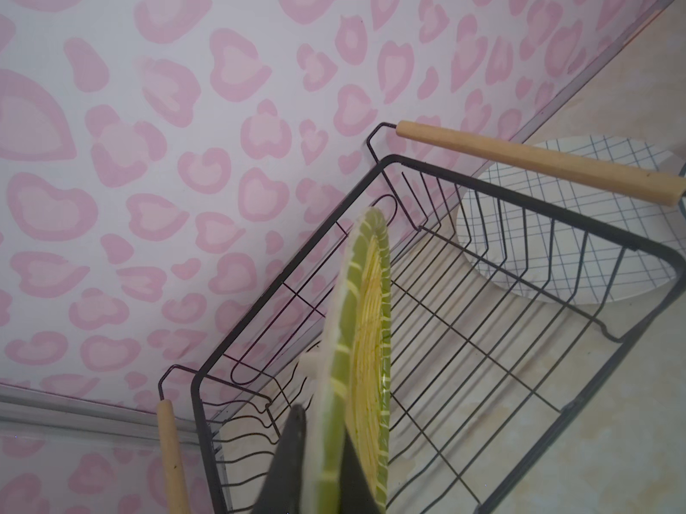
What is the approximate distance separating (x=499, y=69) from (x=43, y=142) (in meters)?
0.583

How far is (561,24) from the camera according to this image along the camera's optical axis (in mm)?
476

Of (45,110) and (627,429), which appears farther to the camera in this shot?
(627,429)

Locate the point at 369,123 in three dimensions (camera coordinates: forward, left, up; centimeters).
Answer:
(40.0, -3.4, 17.1)

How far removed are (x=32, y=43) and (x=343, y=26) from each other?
28.9cm

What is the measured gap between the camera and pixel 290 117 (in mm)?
343

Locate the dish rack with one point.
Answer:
(536, 209)

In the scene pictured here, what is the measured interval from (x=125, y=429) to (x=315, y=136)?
0.512 metres

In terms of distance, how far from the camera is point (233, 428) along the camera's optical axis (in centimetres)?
50.8

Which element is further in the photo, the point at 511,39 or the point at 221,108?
the point at 511,39

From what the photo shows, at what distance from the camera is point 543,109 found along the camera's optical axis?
551mm

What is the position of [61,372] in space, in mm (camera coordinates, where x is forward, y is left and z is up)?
(353, 384, -148)

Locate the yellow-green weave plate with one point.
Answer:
(367, 333)

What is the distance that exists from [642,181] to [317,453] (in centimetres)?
27.8

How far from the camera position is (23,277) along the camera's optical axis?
0.918 ft

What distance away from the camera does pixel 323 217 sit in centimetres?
44.1

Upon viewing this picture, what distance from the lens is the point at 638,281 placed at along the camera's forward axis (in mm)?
353

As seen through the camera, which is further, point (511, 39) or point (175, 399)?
point (175, 399)

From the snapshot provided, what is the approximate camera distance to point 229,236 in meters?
0.379
